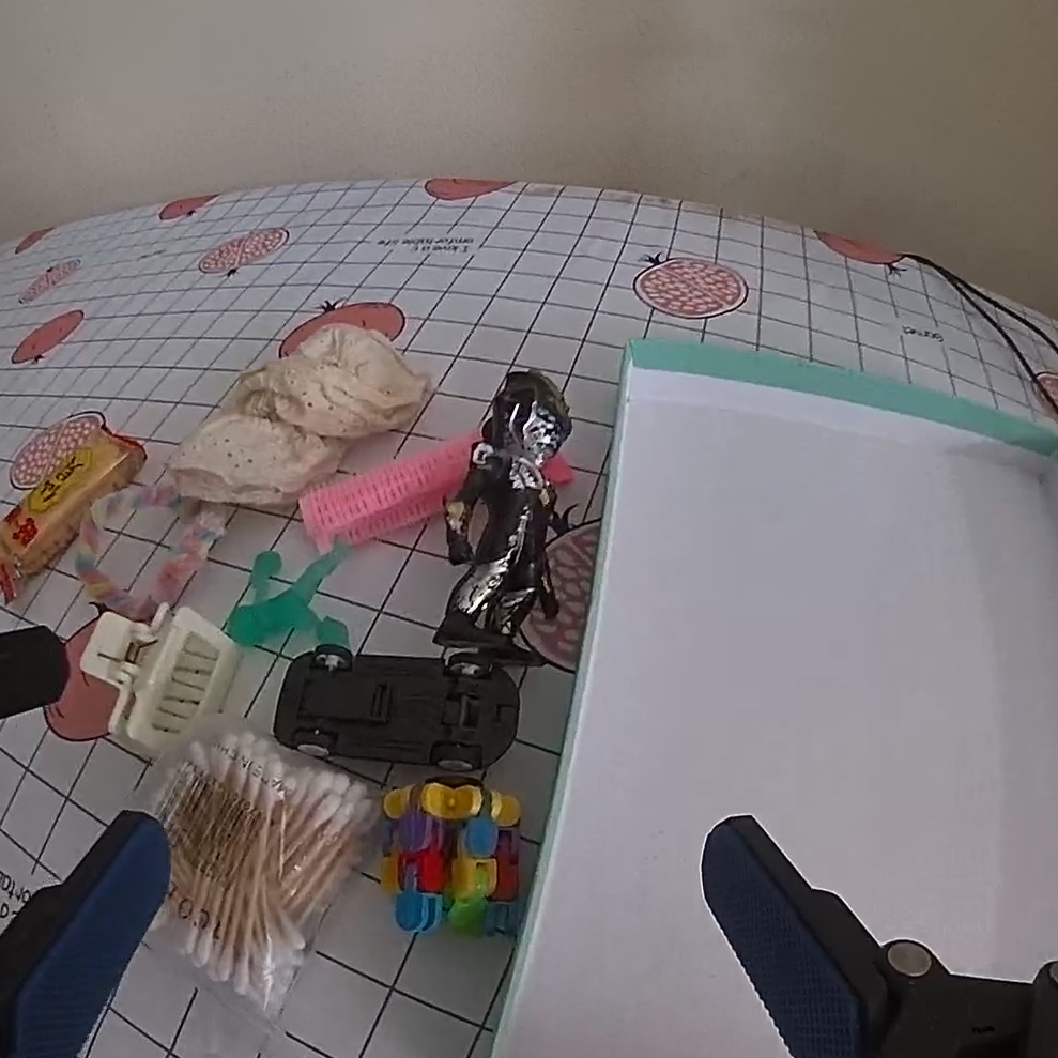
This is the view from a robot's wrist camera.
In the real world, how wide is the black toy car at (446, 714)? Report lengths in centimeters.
Roughly 3.3 centimeters.
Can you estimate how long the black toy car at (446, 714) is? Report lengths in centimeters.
Roughly 7.5 centimeters.
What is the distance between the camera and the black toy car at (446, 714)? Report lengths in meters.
Roughly 0.196 meters.
